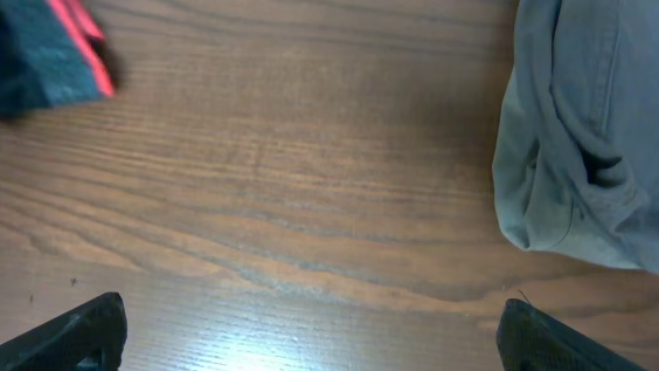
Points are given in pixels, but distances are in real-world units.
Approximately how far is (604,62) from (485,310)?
165 millimetres

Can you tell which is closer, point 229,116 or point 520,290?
point 520,290

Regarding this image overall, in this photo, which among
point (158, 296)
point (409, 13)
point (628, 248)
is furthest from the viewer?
point (409, 13)

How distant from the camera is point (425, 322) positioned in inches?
10.13

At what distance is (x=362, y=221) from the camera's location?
0.274m

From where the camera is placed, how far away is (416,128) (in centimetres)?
28.2

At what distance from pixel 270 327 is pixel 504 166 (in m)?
0.196

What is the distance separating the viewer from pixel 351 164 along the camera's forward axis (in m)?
0.282

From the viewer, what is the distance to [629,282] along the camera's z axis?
25.0cm

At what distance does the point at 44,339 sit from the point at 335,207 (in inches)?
8.63

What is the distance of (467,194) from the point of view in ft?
0.886

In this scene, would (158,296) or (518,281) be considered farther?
(158,296)

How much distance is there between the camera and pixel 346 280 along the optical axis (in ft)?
0.877

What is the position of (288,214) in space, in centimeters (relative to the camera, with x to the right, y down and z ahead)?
(-3.1, 2.2, 28.0)

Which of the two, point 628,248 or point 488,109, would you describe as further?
point 488,109

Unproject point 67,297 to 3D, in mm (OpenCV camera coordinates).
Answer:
(-205, 88, 284)

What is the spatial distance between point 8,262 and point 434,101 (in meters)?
0.361

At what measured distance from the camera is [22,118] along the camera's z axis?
0.317 metres

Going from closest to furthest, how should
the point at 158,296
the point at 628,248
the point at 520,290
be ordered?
1. the point at 628,248
2. the point at 520,290
3. the point at 158,296

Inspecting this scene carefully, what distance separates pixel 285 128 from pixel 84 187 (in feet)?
0.567

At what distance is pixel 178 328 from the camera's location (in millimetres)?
272

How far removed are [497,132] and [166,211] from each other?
0.832 feet

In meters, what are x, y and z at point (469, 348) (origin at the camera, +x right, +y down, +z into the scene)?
(0.092, 0.107, 0.252)
